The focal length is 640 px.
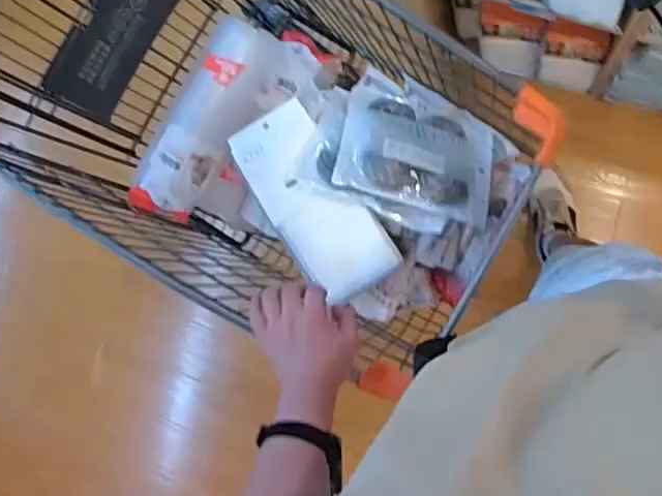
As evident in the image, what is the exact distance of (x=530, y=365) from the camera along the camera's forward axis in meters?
0.366

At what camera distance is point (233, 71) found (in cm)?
97.6

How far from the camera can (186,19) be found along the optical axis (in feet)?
3.459

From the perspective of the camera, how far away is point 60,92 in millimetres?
933

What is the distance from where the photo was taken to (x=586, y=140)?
140.7 cm

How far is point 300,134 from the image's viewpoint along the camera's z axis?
0.947m

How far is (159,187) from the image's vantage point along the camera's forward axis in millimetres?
990

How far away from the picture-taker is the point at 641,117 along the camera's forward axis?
1.368 meters
